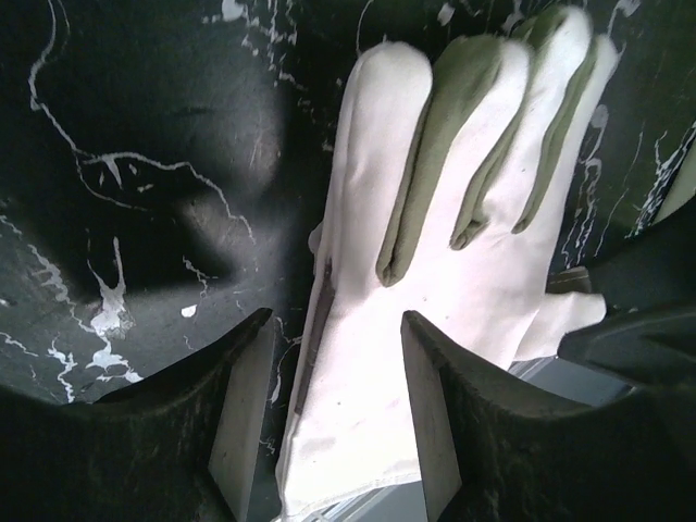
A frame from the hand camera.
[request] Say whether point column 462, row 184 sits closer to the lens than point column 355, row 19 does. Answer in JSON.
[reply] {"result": false}
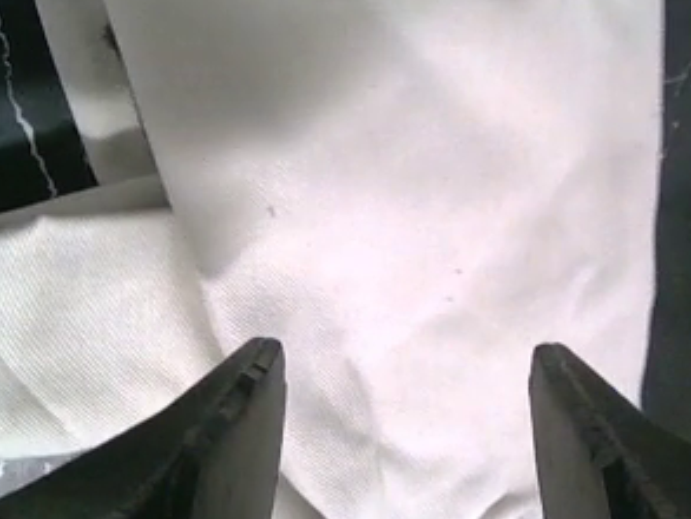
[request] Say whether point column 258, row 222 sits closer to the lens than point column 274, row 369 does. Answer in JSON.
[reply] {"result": false}
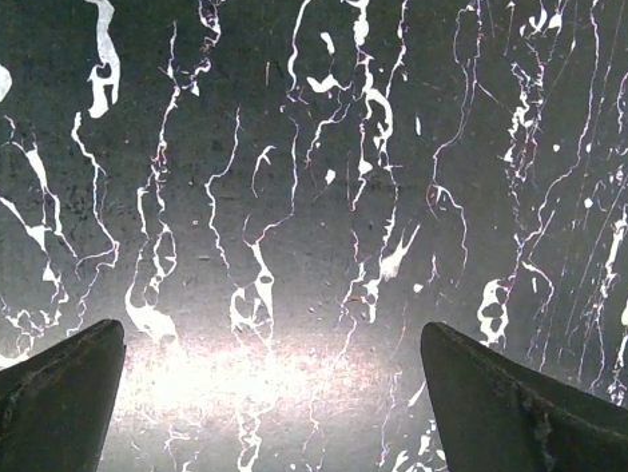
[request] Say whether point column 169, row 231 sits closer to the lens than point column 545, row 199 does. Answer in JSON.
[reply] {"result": true}
